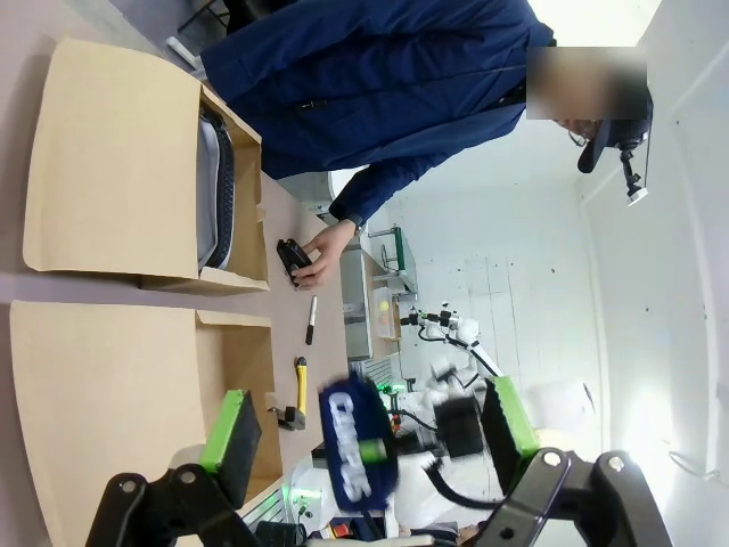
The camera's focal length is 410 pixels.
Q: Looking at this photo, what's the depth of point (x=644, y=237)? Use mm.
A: Its depth is about 2573mm.
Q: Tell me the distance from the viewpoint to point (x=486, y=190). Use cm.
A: It's about 372.1cm away.
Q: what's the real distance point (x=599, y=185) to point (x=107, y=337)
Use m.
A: 3.793m or so.
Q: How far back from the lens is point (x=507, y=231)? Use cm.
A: 366.3cm from the camera.
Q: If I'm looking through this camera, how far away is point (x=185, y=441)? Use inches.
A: The camera is 13.9in from point (x=185, y=441).
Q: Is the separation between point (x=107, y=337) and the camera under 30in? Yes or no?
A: Yes.
